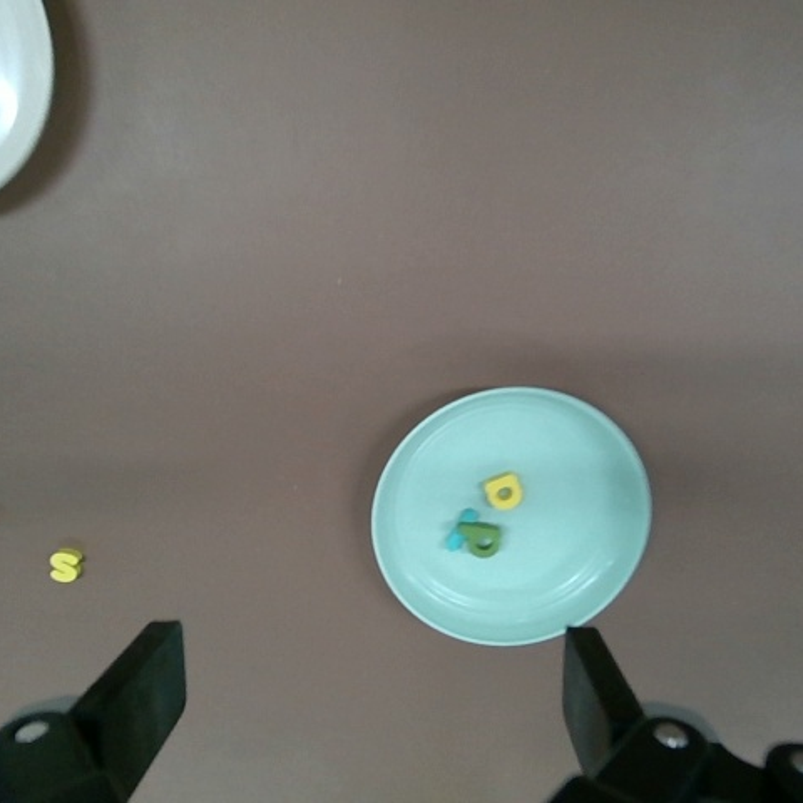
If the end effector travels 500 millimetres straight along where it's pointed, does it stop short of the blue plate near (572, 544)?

No.

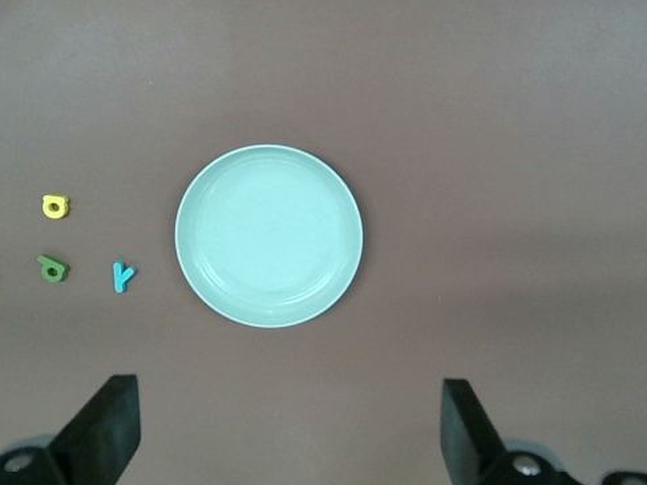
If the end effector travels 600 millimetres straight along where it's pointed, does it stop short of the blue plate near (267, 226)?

No.

